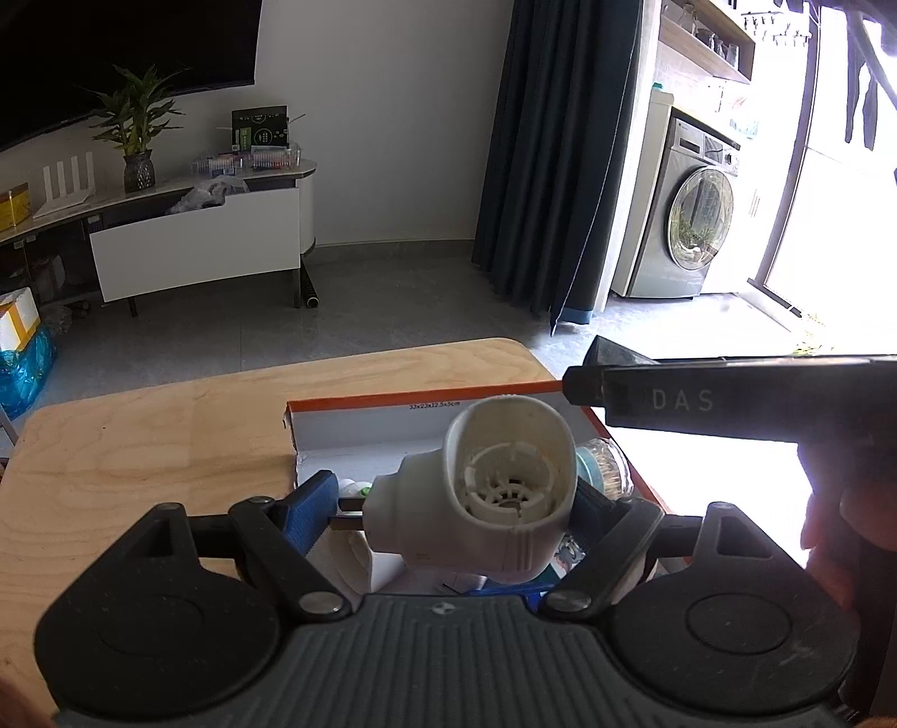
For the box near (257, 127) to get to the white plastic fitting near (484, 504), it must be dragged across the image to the right.
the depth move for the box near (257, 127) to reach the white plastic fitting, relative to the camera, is closer
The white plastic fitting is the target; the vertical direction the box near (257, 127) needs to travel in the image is down.
